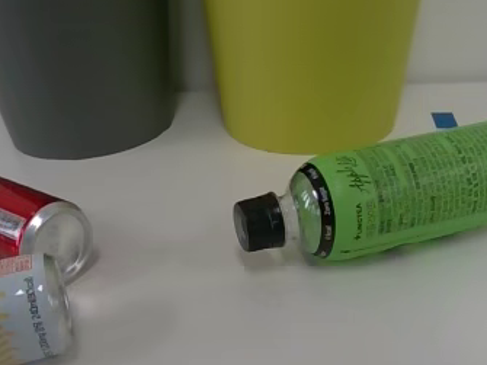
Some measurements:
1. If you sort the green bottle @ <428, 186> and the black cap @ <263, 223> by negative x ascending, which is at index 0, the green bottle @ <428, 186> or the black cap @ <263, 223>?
The green bottle
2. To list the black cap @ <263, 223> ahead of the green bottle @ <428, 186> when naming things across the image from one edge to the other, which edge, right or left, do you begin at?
Left
